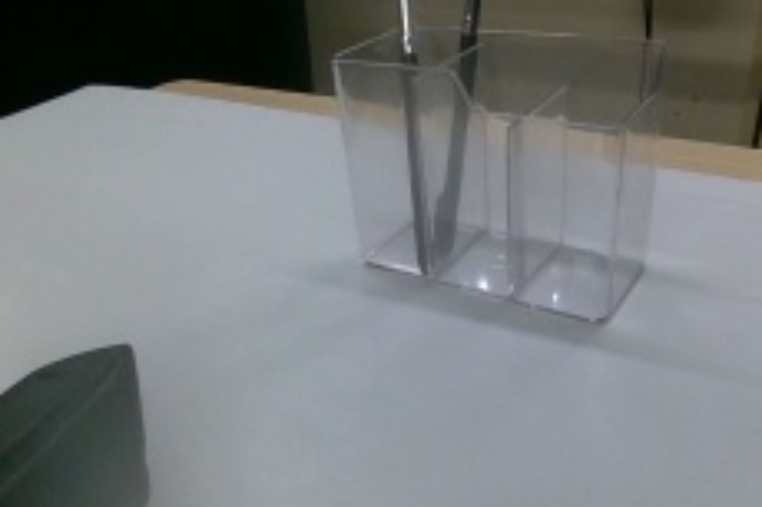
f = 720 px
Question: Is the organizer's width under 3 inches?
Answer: No.

